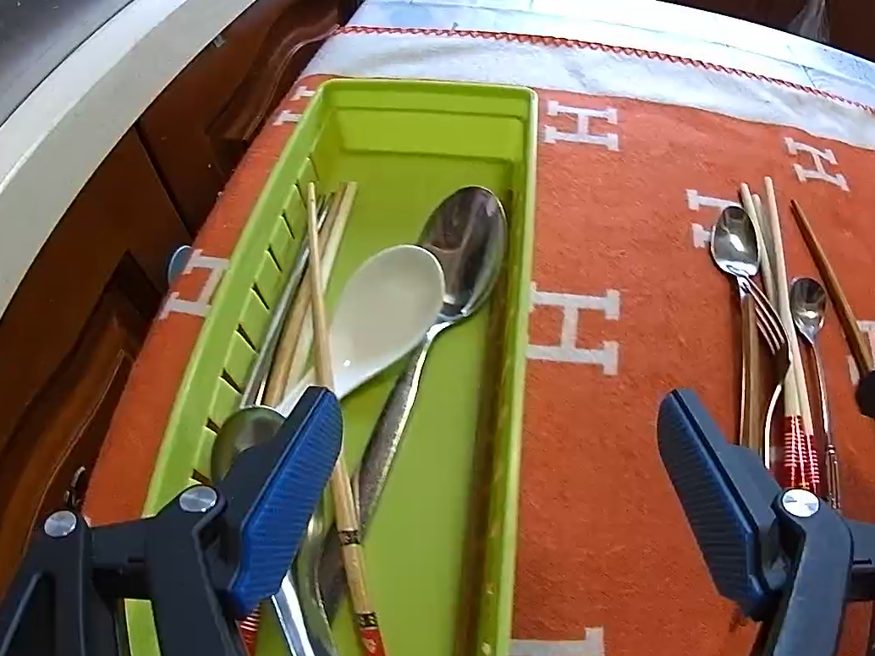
Q: In this image, which is closer: the green tray or the white spoon?
A: white spoon
Q: how far between the white spoon near [390, 301] and the green tray near [413, 140]
(Unit: centimetres)
A: 11.6
Q: Teleop here, how wide is the white spoon so I can set the jaws? (Unit: centimetres)
A: 5.6
